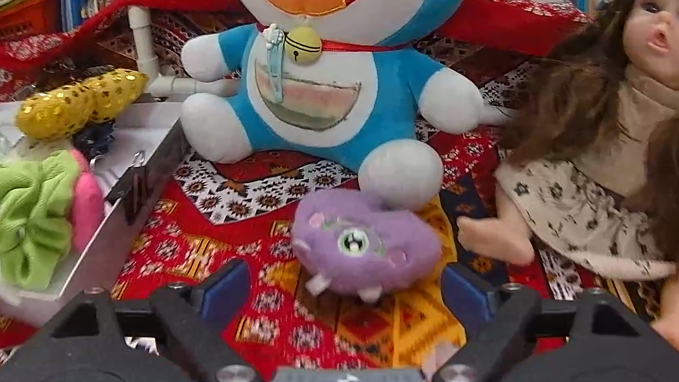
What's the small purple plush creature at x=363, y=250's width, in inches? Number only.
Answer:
3.0
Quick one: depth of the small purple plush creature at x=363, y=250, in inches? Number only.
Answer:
7.1
